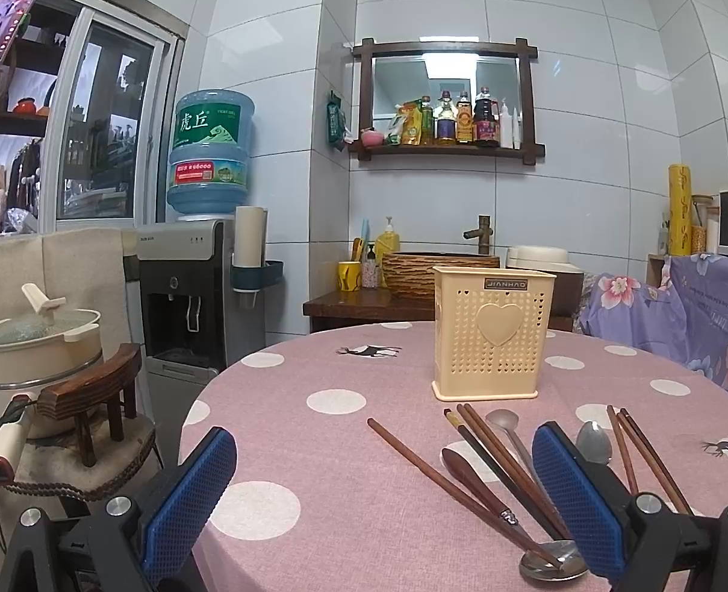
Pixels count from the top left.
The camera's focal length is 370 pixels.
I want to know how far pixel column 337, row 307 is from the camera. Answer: I'd estimate 108.7 cm.
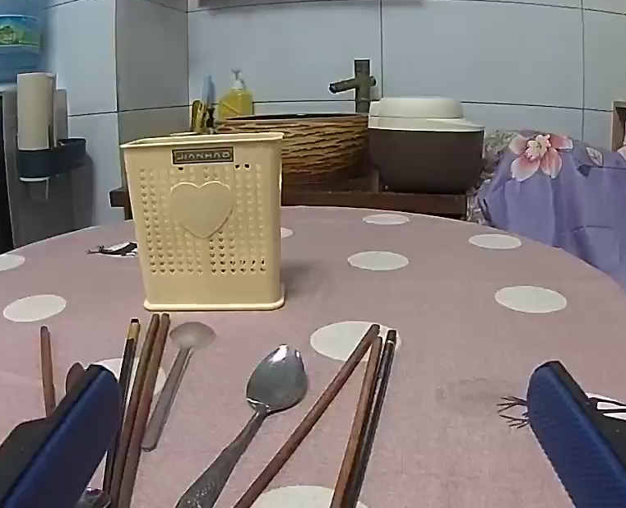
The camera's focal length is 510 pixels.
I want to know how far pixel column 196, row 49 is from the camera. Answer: I'd estimate 143.8 cm.
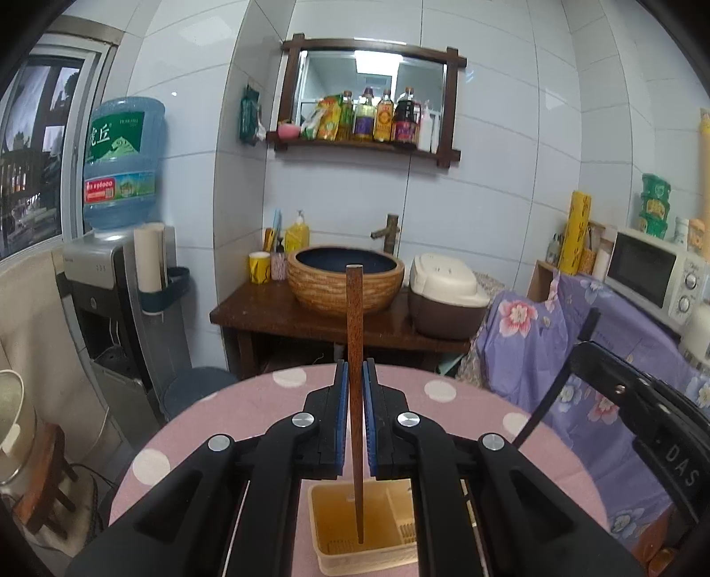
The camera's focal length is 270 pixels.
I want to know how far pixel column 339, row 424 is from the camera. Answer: I'd estimate 7.6 cm.
